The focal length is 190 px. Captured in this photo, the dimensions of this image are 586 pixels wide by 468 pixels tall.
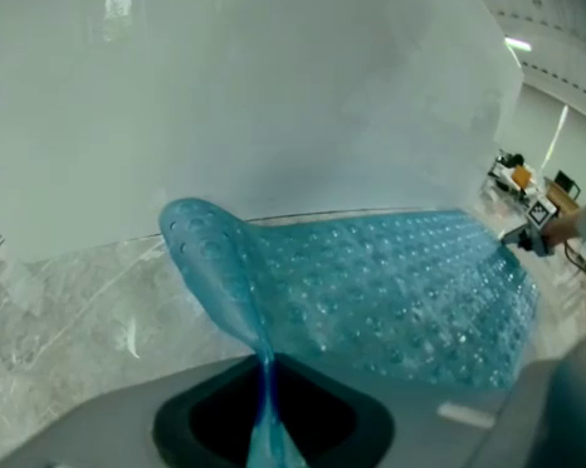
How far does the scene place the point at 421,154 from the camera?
392 mm

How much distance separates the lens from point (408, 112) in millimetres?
317

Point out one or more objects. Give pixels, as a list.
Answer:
- mat (390, 296)

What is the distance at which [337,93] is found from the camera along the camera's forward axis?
262 millimetres

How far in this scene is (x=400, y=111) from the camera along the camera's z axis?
310mm

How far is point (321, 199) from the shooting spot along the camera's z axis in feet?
1.25
